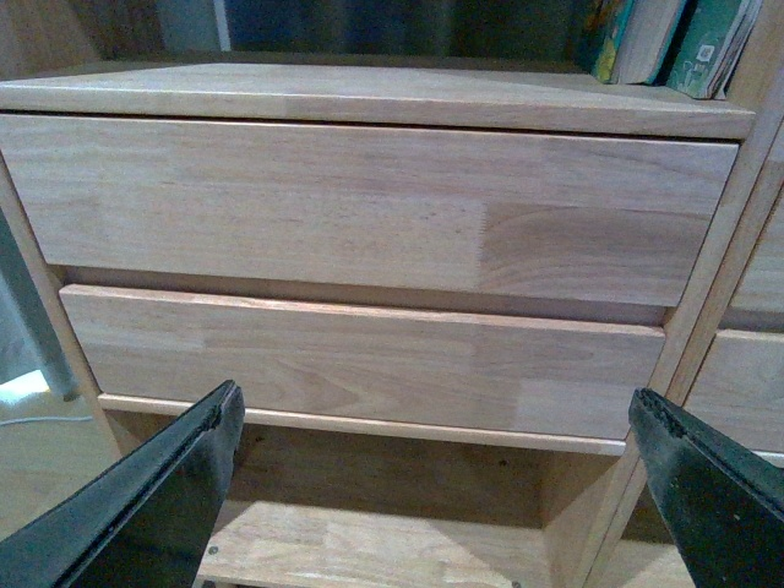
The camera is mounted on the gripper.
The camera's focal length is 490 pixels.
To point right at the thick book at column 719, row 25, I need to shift 9in right and 3in up.
